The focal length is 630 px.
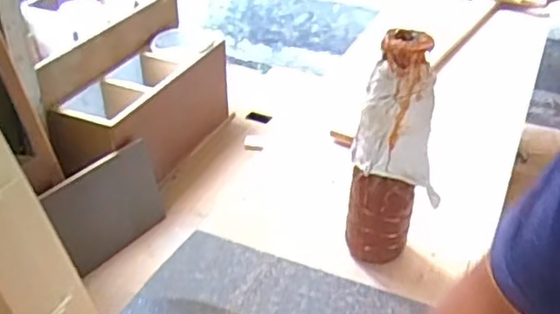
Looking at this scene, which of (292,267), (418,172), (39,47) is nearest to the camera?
(418,172)

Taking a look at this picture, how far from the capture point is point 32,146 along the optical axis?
1689 mm

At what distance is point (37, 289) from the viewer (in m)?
1.371

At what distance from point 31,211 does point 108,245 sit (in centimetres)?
44.9

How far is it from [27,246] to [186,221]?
0.703 m

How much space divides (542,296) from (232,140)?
6.646 feet

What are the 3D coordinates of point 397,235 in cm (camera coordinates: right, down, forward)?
(15.4, 10.3, 83.0)

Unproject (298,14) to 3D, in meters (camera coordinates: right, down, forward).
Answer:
(0.077, -0.607, 2.701)

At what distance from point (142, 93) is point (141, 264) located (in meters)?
0.554

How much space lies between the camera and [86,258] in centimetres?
176.9

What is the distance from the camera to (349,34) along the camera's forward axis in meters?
2.705

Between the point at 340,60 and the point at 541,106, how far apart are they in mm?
835

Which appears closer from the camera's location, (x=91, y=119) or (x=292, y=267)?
(x=292, y=267)

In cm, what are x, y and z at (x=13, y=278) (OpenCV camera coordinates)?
(-58.2, 26.6, 134.1)

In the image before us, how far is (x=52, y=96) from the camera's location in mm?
1883

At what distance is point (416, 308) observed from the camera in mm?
795

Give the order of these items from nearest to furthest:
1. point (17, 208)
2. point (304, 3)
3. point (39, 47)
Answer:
point (17, 208)
point (39, 47)
point (304, 3)

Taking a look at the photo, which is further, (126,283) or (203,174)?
(203,174)

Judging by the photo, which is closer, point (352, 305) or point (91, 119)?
point (352, 305)

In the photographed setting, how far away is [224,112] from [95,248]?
0.802 meters

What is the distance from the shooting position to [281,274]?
83.4 centimetres

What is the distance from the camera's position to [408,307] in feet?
2.612

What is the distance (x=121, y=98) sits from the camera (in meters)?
2.024
